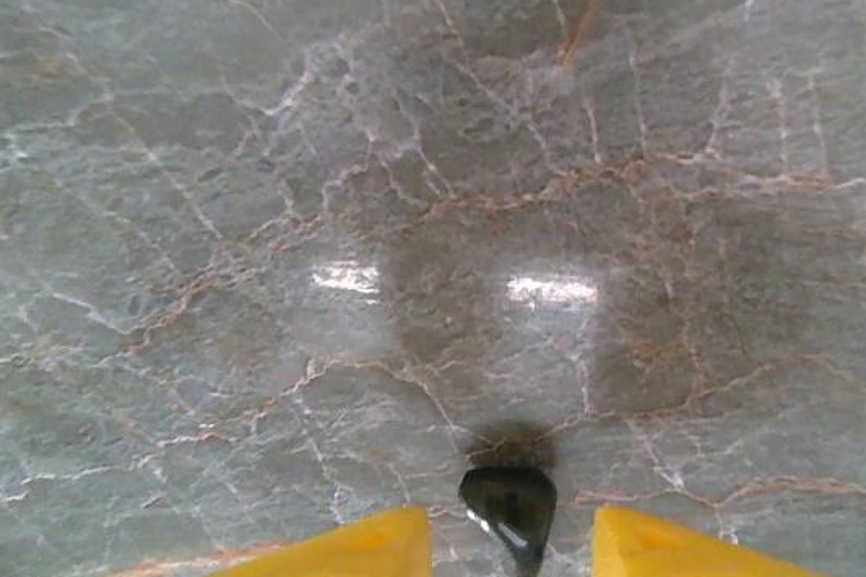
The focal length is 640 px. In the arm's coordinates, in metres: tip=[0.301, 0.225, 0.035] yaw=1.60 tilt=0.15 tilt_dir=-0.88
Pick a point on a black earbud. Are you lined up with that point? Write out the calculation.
Black earbud: pixel (507, 511)
Where the gripper would land: (523, 457)
Error right in the picture ≈ -0.002 m
Error up in the picture ≈ -0.006 m
Picture right, in the arm's axes = (cos(yaw), sin(yaw)) = (cos(1.60), sin(1.60)) = (-0.029, 1.000)
Picture up, in the arm's axes = (-sin(yaw), cos(yaw)) = (-1.000, -0.029)
Move = error right * picture right + error up * picture up = -0.002 * (-0.029, 1.000) + (-0.006) * (-1.000, -0.029) = (0.006, -0.002) m
Goal = tip + move = (0.301, 0.225) + (0.006, -0.002) = (0.307, 0.223) m
Length of the move = sqrt(0.006^2 + (-0.002)^2) = 0.006 m
Lined up (within 0.02 m)? 0.006 < 0.02, so yes
